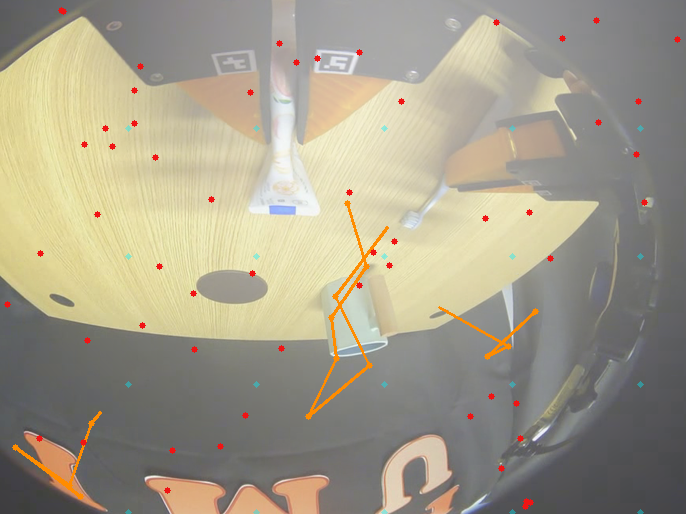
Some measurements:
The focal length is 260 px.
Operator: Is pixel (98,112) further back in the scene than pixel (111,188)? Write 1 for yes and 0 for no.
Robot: 0
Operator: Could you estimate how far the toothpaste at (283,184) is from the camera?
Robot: About 0.141 meters.
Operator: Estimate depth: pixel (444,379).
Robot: About 0.626 meters.
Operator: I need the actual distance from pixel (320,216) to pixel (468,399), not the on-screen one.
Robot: About 0.781 meters.
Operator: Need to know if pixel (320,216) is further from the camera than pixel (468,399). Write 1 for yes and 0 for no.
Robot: 0
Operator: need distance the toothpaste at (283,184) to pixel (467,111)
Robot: About 0.157 meters.
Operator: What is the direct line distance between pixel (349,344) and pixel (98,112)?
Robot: About 0.330 meters.
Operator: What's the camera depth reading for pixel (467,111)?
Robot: About 0.147 meters.
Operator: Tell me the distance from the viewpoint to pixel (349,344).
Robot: About 0.272 meters.
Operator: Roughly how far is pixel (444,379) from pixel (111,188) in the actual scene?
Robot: About 0.842 meters.
